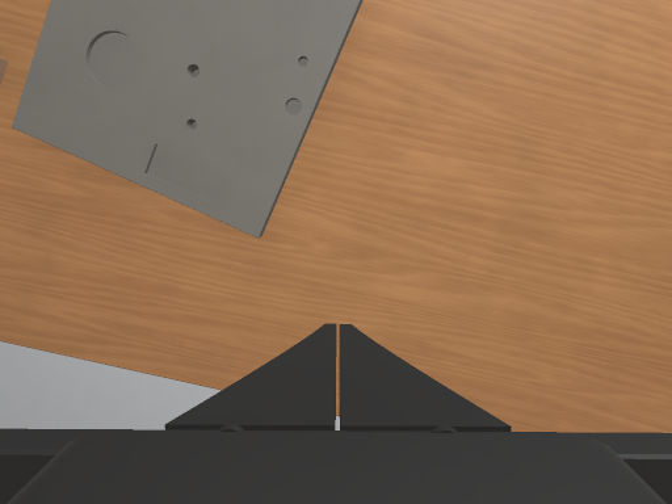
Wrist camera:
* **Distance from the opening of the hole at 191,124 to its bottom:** 1 cm
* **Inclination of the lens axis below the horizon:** 81 deg
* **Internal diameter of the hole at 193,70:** 1 cm
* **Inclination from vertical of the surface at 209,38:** 90 deg
